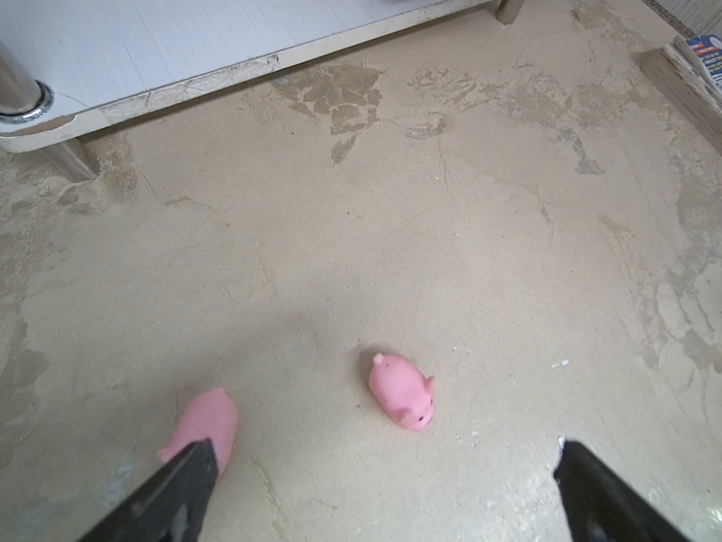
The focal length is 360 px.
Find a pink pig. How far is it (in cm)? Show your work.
Location: (402, 390)
Edges: (371, 370), (433, 413)
Span in pixels = sqrt((433 - 371)^2 + (413 - 370)^2) = 75 px
Physical span: about 4.4 cm
Distance = focal length * physical span / span in pixels = 360 * 4.4 / 75 = 21.1 cm
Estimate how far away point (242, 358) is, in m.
0.23
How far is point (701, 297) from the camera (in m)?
0.32
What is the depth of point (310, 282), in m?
0.26
